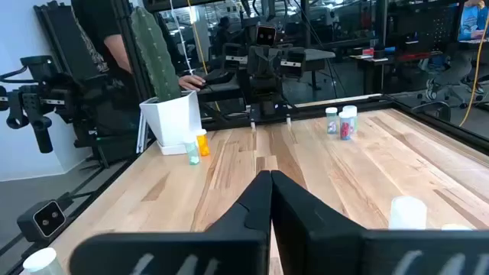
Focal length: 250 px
**Question:** How far ahead along the tool axis is the white round cap at (40, 260) from the TCP (cm)? Answer in a sentence.
**Answer:** I'd say 9.4 cm.

**Question:** Horizontal and vertical move so the jaws point at the white round cap at (40, 260) (cm)? Answer in a sentence.
**Answer:** Go 22.5 cm to the left and 15.0 cm down.

